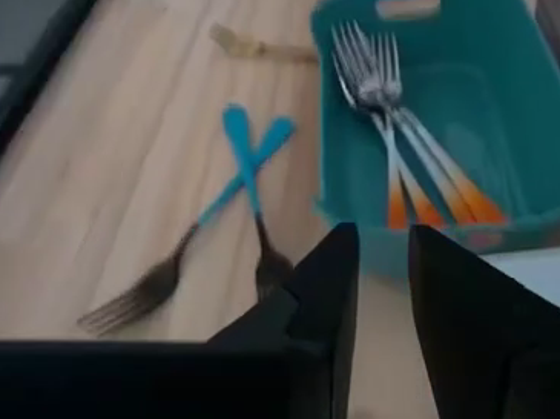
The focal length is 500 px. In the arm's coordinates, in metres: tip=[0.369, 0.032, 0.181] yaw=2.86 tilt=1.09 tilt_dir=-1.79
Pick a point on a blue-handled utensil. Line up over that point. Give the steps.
Blue-handled utensil: pixel (238, 132)
Spot straight below the gripper: below the image
Offset right in the image: about -0.118 m
Offset up in the image: about 0.224 m
Image right, in the arm's axes = (cos(yaw), sin(yaw)) = (cos(2.86), sin(2.86)) = (-0.961, 0.278)
Image up, in the arm's axes = (-sin(yaw), cos(yaw)) = (-0.278, -0.961)
Move = offset right * image right + offset up * image up = -0.118 * (-0.961, 0.278) + 0.224 * (-0.278, -0.961) = (0.051, -0.248) m
Target = tip + move = (0.369, 0.032) + (0.051, -0.248) = (0.420, -0.216) m
Distance to move = sqrt(0.051^2 + (-0.248)^2) = 0.253 m
Lined up to begin with (within 0.02 m)? 0.253 >= 0.02, so no
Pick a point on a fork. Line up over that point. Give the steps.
Fork: pixel (155, 284)
Spot straight below the gripper: below the image
Offset right in the image: about -0.159 m
Offset up in the image: about 0.099 m
Image right, in the arm's axes = (cos(yaw), sin(yaw)) = (cos(2.86), sin(2.86)) = (-0.961, 0.278)
Image up, in the arm's axes = (-sin(yaw), cos(yaw)) = (-0.278, -0.961)
Move = offset right * image right + offset up * image up = -0.159 * (-0.961, 0.278) + 0.099 * (-0.278, -0.961) = (0.125, -0.139) m
Target = tip + move = (0.369, 0.032) + (0.125, -0.139) = (0.494, -0.107) m
Distance to move = sqrt(0.125^2 + (-0.139)^2) = 0.187 m
Lined up to begin with (within 0.02 m)? 0.187 >= 0.02, so no
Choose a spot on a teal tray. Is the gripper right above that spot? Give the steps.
Teal tray: pixel (487, 94)
Spot straight below the gripper: below the image
Offset right in the image: about 0.078 m
Offset up in the image: about 0.240 m
Image right, in the arm's axes = (cos(yaw), sin(yaw)) = (cos(2.86), sin(2.86)) = (-0.961, 0.278)
Image up, in the arm's axes = (-sin(yaw), cos(yaw)) = (-0.278, -0.961)
Move = offset right * image right + offset up * image up = 0.078 * (-0.961, 0.278) + 0.240 * (-0.278, -0.961) = (-0.142, -0.209) m
Target = tip + move = (0.369, 0.032) + (-0.142, -0.209) = (0.227, -0.177) m
Distance to move = sqrt((-0.142)^2 + (-0.209)^2) = 0.253 m
Lined up (within 0.02 m)? 0.253 >= 0.02, so no
